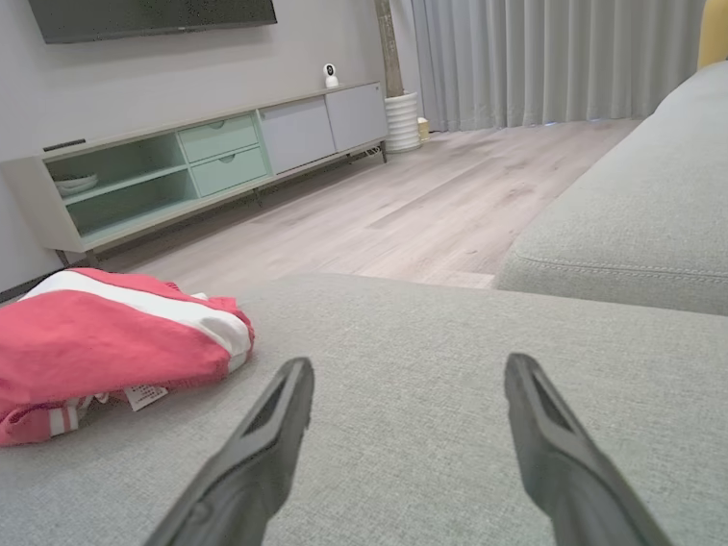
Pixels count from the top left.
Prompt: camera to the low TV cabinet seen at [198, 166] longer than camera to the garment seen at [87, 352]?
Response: Yep.

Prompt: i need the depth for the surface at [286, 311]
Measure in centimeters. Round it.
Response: About 44 cm.

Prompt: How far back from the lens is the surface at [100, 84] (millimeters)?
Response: About 2215 mm.

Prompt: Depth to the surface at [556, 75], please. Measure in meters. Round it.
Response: About 3.36 m.

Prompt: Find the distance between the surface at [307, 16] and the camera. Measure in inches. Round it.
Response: About 120 in.

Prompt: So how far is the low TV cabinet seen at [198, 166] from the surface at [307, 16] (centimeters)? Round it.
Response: About 139 cm.

